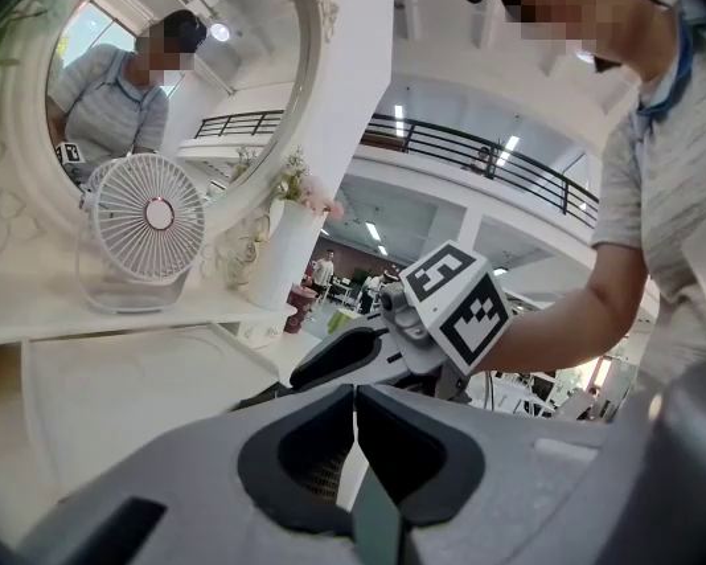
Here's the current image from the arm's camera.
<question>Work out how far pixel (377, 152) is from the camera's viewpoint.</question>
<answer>approximately 266.3 centimeters</answer>
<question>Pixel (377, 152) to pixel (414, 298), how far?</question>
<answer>approximately 318.7 centimeters</answer>
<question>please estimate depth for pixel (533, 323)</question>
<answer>approximately 15.7 centimeters</answer>
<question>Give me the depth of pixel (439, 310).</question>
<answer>approximately 12.1 centimeters</answer>
